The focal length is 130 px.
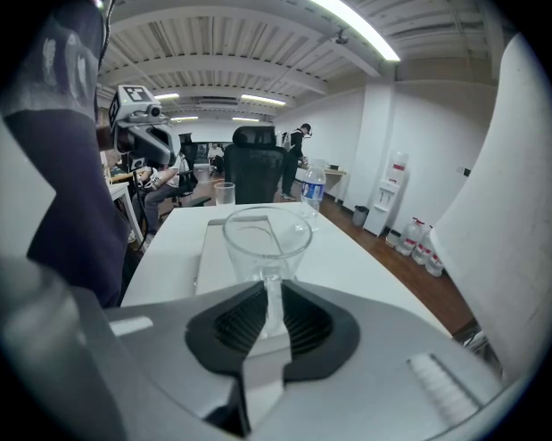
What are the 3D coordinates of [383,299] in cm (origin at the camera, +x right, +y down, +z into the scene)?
(22.5, 17.0, 21.7)

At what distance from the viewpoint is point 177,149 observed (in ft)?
0.601

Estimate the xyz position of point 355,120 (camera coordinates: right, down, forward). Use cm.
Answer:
(162.3, -202.5, 210.0)

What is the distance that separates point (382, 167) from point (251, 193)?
2.211m

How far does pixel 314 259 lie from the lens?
324 mm

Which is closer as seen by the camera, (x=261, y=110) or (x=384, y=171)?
(x=384, y=171)

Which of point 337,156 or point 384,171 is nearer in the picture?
point 384,171

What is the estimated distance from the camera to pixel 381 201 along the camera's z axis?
1689 mm

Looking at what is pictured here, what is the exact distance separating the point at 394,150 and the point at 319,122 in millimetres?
2164

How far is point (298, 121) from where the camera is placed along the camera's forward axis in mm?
3730

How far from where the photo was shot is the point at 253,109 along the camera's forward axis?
4.279 metres

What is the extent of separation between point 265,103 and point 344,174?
13.451ft

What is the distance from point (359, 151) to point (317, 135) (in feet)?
5.181

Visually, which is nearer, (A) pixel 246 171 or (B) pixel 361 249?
(B) pixel 361 249

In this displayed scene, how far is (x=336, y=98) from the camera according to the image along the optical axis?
2294mm

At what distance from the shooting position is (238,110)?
4.224 meters

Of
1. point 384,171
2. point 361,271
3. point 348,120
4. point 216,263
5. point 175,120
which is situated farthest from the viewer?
point 175,120

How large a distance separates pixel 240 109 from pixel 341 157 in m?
4.339

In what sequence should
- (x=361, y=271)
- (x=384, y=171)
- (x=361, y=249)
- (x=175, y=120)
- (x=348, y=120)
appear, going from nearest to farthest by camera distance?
(x=361, y=271) < (x=361, y=249) < (x=384, y=171) < (x=348, y=120) < (x=175, y=120)

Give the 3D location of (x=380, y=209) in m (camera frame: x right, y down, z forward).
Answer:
(1.567, -0.150, 1.716)

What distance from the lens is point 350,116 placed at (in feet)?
7.055

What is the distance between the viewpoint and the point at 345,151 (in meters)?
2.527

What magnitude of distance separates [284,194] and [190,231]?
2719mm
